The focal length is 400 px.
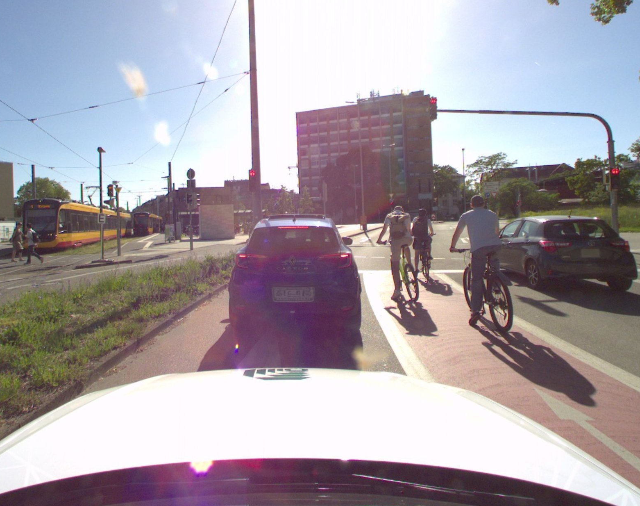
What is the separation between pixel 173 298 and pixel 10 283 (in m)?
7.38

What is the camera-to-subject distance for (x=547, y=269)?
27.6ft

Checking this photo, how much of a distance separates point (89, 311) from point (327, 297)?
359 cm

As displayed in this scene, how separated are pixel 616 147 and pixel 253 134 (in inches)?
545

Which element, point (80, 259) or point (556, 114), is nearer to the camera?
point (556, 114)

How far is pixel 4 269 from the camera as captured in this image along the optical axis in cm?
1442

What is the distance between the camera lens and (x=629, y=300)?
25.5ft

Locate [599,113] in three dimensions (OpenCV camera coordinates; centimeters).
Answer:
(1039, -529, 1626)

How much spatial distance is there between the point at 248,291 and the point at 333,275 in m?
1.11

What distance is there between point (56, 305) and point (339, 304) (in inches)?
163

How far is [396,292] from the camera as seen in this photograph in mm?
7745

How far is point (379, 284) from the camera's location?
367 inches

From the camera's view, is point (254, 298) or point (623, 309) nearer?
point (254, 298)

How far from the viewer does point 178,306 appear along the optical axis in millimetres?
6225

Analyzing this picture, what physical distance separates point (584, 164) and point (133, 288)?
97.9 meters

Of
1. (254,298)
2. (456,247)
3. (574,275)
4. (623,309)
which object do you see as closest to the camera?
(254,298)

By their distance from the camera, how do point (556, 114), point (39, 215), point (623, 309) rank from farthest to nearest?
point (39, 215), point (556, 114), point (623, 309)

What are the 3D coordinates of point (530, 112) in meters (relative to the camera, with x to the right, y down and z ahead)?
(7.83, -5.31, 15.94)

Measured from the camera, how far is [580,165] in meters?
85.9

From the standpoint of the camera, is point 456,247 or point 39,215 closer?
point 456,247

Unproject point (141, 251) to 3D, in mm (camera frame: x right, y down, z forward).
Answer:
(-10162, -76, 21145)

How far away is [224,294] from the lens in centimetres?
797

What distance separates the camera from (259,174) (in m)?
14.2
